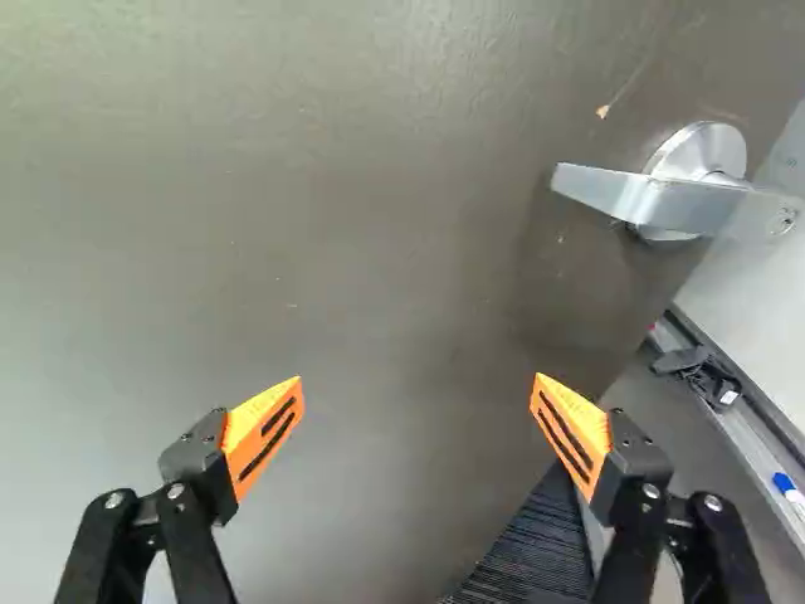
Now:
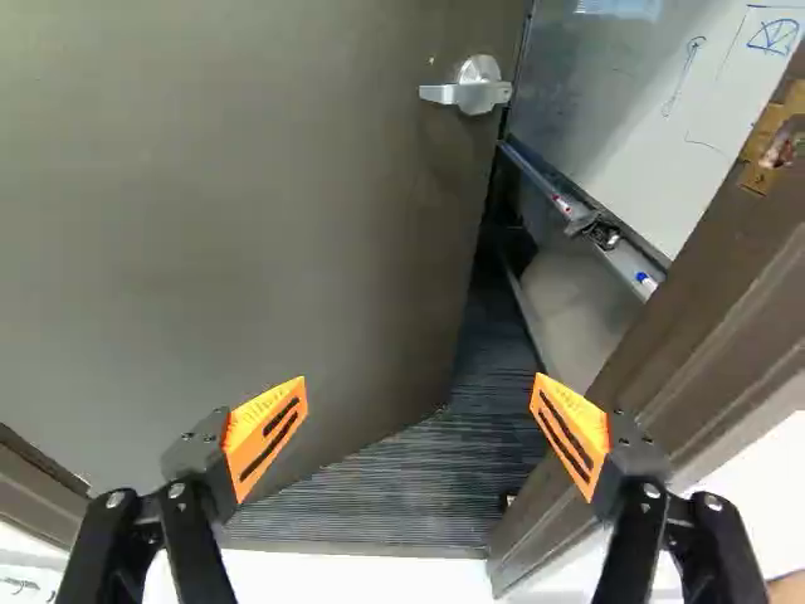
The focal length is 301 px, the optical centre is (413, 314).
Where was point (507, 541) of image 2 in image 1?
out of view
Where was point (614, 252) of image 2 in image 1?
[731, 418]
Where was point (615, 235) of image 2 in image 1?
[732, 392]
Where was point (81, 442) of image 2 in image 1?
out of view
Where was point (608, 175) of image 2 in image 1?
[720, 299]
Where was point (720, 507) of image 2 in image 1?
on the gripper
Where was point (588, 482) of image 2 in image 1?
on the gripper
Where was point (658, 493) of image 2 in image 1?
on the gripper
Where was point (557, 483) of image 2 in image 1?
out of view
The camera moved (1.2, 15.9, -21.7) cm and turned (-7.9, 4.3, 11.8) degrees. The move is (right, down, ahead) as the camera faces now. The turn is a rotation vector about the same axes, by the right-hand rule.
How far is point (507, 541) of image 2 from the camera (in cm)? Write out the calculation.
Match in image 1: out of view, so can't triangulate
Depth ≈ 63.5 cm
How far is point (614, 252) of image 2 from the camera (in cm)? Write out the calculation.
Match in image 1: (731, 418)
Lens distortion: too large to triangulate
Depth ≈ 80.0 cm
